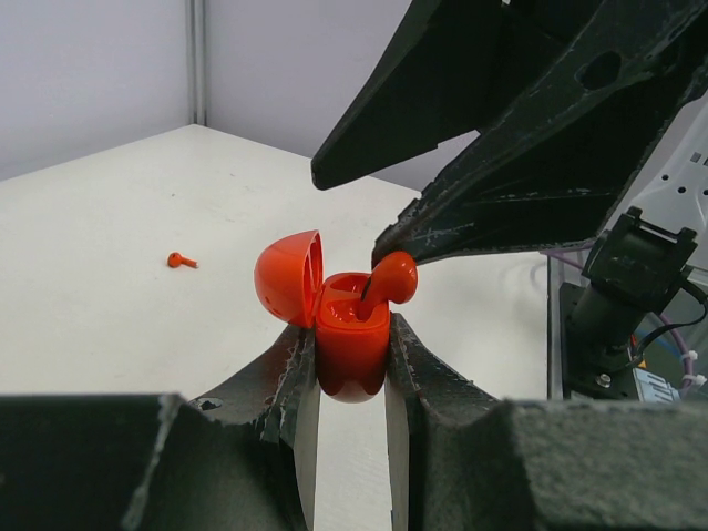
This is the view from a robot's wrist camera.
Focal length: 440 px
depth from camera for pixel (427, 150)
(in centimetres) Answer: Approx. 18.3 cm
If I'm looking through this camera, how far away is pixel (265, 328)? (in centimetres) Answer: Approx. 41.6 cm
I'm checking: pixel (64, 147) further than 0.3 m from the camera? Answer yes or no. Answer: Yes
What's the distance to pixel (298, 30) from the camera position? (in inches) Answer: Approx. 29.9 in
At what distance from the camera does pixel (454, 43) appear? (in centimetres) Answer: Approx. 15.2 cm
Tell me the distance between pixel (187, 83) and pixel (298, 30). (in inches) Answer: Approx. 9.9 in
